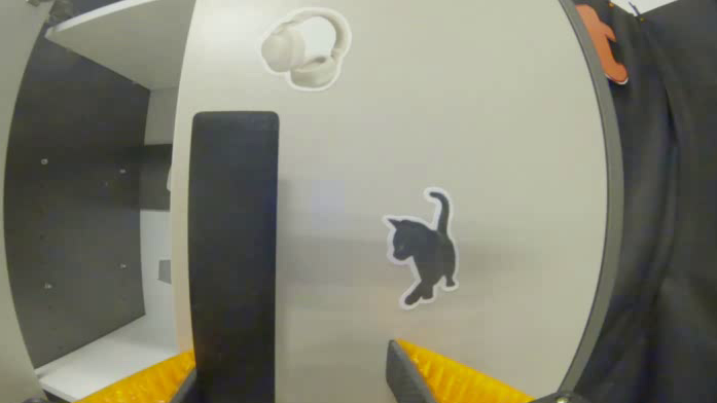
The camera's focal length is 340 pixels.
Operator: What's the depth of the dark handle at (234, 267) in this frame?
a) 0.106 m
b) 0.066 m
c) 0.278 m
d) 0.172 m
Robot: a)
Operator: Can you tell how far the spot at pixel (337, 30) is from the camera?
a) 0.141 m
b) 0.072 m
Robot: a)
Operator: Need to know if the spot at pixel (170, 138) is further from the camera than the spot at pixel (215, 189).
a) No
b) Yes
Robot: b)
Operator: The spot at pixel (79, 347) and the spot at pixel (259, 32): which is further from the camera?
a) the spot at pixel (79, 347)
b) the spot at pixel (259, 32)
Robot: a)
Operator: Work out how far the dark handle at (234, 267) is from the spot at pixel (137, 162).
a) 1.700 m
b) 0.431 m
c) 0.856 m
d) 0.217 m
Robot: b)
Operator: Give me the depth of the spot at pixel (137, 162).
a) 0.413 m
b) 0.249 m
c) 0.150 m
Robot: a)
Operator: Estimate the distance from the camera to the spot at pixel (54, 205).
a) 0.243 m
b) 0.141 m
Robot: a)
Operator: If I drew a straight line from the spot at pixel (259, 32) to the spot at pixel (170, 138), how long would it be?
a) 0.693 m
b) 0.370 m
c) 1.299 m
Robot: b)
